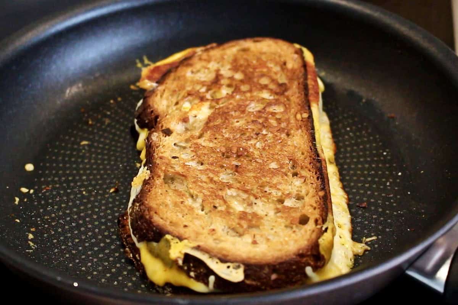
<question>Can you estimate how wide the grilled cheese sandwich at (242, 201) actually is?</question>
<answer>About 4.2 in</answer>
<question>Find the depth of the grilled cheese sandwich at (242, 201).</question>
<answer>About 15.2 in</answer>
